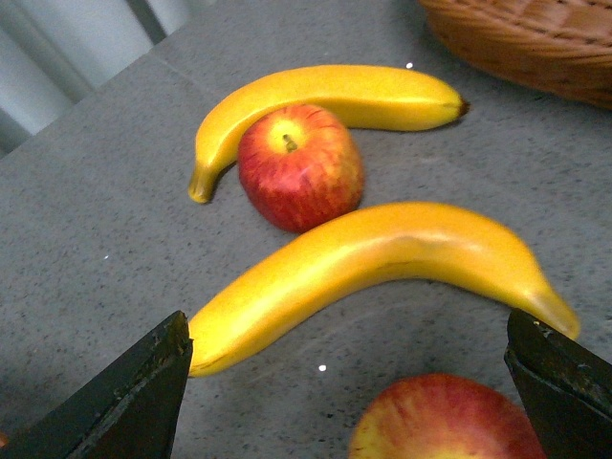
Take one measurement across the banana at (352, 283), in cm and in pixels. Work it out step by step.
Physical size ≈ 15.7 cm
Opposite edges: (213, 298), (539, 264)
Size in pixels = √((539 - 213)² + (298 - 264)²) = 328 px
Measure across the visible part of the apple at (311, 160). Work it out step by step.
Physical size ≈ 6.4 cm
Opposite edges: (245, 190), (353, 142)
Size in pixels = √((353 - 245)² + (190 - 142)²) = 118 px
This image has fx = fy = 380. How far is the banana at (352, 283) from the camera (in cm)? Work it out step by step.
Distance = focal length × physical size / size in pixels = 380 × 15.7 / 328 = 18.2 cm
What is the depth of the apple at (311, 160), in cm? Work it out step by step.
Distance = focal length × physical size / size in pixels = 380 × 6.4 / 118 = 20.6 cm
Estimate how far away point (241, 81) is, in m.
0.346
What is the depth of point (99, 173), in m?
0.328
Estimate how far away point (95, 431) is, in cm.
6.4
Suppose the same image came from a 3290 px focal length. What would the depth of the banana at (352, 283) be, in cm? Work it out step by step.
Distance = focal length × physical size / size in pixels = 3290 × 15.7 / 328 = 157.5 cm
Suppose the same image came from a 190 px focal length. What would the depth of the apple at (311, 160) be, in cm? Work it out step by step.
Distance = focal length × physical size / size in pixels = 190 × 6.4 / 118 = 10.3 cm
